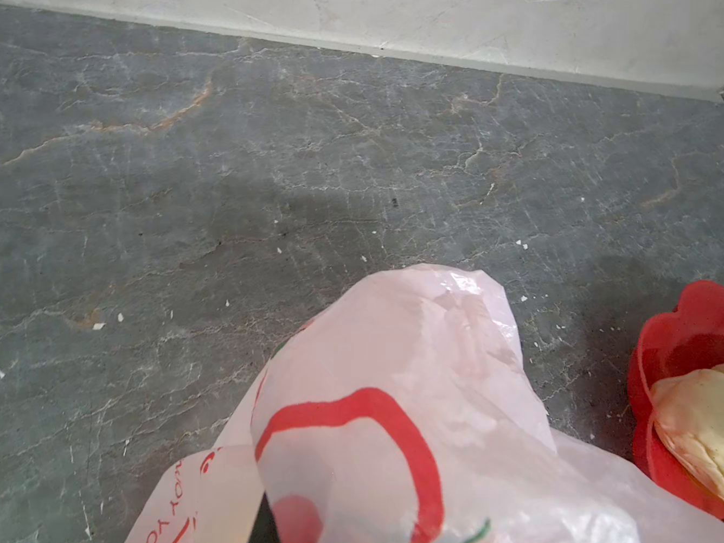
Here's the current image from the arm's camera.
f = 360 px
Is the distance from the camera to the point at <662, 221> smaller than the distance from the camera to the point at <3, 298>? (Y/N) N
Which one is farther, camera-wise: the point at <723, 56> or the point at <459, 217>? the point at <723, 56>
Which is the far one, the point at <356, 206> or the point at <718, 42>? the point at <718, 42>
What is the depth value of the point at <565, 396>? 0.341 m
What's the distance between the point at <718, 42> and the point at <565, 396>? 0.533 m
